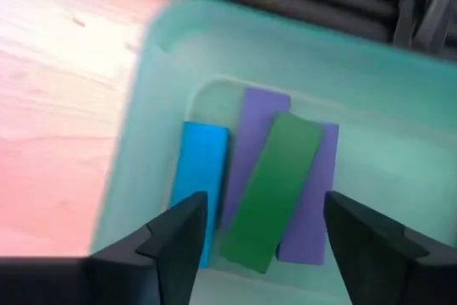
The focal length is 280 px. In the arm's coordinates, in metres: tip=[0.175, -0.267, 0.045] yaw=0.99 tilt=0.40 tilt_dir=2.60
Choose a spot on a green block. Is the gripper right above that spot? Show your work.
Green block: pixel (271, 197)
Going straight down, the gripper lands at: (262, 194)
Offset right in the image ~ 0.003 m
Offset up in the image ~ -0.001 m
Image right, in the arm's axes = (cos(yaw), sin(yaw)) = (cos(0.99), sin(0.99)) = (0.549, 0.836)
Image up, in the arm's axes = (-sin(yaw), cos(yaw)) = (-0.836, 0.549)
Move = offset right * image right + offset up * image up = 0.003 * (0.549, 0.836) + (-0.001) * (-0.836, 0.549) = (0.002, 0.002) m
Target = tip + move = (0.175, -0.267) + (0.002, 0.002) = (0.177, -0.265) m
Length of the move = sqrt(0.002**2 + 0.002**2) = 0.003 m
Lined up (within 0.02 m)? 0.003 < 0.02, so yes
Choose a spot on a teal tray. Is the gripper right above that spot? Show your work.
Teal tray: pixel (418, 108)
Going straight down, the gripper lands at: (262, 194)
Offset right in the image ~ 0.090 m
Offset up in the image ~ 0.046 m
Image right, in the arm's axes = (cos(yaw), sin(yaw)) = (cos(0.99), sin(0.99)) = (0.549, 0.836)
Image up, in the arm's axes = (-sin(yaw), cos(yaw)) = (-0.836, 0.549)
Move = offset right * image right + offset up * image up = 0.090 * (0.549, 0.836) + 0.046 * (-0.836, 0.549) = (0.011, 0.100) m
Target = tip + move = (0.175, -0.267) + (0.011, 0.100) = (0.186, -0.167) m
Length of the move = sqrt(0.011**2 + 0.100**2) = 0.101 m
Lined up (within 0.02 m)? 0.101 >= 0.02, so no
